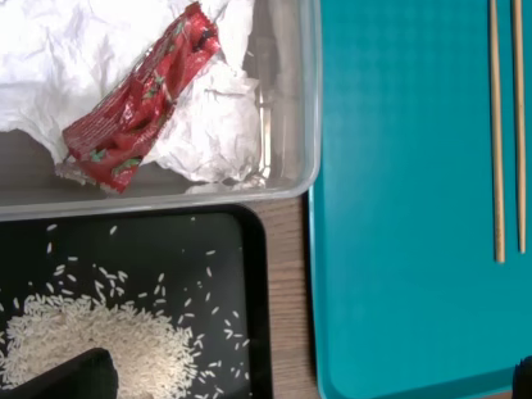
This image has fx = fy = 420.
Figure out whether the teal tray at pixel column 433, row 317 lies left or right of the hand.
Right, as far as I can tell.

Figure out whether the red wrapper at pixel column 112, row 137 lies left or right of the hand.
Left, as far as I can tell.

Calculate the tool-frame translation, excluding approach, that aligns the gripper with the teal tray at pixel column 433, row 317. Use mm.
The gripper should go 109 mm right and 176 mm down.

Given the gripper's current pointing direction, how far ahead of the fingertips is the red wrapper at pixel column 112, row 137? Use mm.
The red wrapper at pixel column 112, row 137 is 166 mm ahead.

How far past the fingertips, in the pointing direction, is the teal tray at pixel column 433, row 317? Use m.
Around 0.239 m to go.

